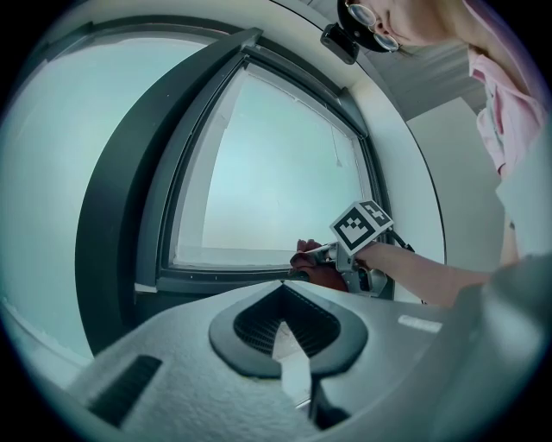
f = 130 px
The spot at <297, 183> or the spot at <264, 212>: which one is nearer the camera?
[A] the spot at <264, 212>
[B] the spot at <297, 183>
[A] the spot at <264, 212>
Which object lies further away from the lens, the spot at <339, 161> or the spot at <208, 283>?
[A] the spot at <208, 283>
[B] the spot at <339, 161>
[B] the spot at <339, 161>
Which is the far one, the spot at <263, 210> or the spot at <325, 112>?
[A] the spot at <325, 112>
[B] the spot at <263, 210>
[A] the spot at <325, 112>
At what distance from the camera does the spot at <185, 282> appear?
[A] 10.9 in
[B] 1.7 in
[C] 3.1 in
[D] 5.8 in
[D] 5.8 in
